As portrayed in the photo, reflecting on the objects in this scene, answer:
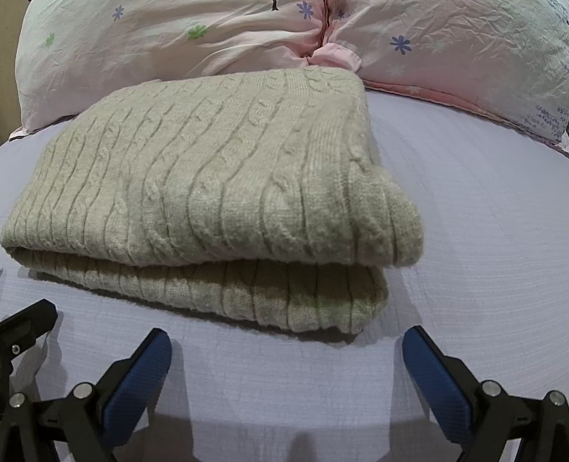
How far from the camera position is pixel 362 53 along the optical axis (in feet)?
0.910

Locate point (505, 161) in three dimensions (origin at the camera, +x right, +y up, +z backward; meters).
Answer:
(0.232, 0.081, -0.218)

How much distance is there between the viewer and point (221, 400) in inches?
3.55

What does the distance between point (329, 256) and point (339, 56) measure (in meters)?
0.296

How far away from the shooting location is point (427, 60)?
0.257 metres

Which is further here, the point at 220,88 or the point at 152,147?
the point at 220,88

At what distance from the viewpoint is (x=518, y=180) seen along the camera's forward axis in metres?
0.197

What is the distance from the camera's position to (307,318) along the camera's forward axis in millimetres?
98

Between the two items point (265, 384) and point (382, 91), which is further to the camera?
point (382, 91)

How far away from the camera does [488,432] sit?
0.125ft

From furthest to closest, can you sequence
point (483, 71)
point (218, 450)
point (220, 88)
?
point (483, 71) > point (220, 88) > point (218, 450)

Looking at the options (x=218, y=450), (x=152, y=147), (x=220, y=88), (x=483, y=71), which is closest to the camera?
(x=218, y=450)

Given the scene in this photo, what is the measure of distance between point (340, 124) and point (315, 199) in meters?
0.040

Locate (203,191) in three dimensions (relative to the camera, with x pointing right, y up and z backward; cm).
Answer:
(-2.6, 1.3, -8.8)

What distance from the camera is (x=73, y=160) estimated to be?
123mm

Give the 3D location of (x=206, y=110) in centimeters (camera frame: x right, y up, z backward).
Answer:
(-4.0, 6.3, -13.0)

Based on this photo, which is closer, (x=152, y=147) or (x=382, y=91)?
(x=152, y=147)

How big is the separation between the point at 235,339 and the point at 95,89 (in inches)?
14.57

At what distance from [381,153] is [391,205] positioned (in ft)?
0.452

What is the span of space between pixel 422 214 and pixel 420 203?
10 millimetres

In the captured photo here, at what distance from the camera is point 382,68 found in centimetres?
28.3

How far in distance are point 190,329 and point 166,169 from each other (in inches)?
2.66

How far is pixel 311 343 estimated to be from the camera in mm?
107
